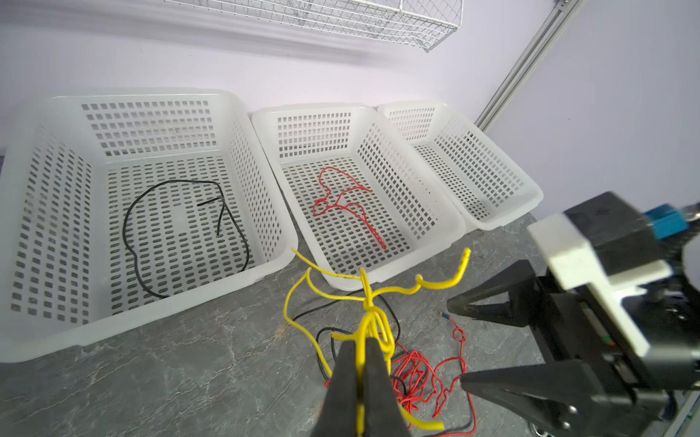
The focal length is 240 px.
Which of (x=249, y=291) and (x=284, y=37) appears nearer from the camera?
(x=249, y=291)

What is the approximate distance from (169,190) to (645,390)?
55.9 cm

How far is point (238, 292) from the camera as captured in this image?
1.164 feet

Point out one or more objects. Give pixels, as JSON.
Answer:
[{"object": "yellow cable", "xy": [373, 318]}, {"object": "red cable", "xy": [341, 204]}]

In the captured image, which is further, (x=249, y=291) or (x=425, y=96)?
(x=425, y=96)

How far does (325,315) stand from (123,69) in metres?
0.471

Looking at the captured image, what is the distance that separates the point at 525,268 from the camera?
21.0cm

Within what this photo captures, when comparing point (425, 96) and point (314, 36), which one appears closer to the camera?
point (314, 36)

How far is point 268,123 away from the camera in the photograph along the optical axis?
1.483 feet

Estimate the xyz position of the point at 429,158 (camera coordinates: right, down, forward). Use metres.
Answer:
(0.203, -0.145, 0.672)

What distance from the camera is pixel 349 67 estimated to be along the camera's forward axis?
520 mm

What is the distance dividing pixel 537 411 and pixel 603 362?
5.3cm

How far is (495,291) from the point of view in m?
0.210

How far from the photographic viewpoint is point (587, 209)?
5.42 inches

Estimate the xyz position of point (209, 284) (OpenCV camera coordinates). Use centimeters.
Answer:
(-15.0, 6.7, 25.2)

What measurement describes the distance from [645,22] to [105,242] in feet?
3.361

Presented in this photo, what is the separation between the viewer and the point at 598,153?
58.2 centimetres

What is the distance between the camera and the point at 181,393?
27.9 cm
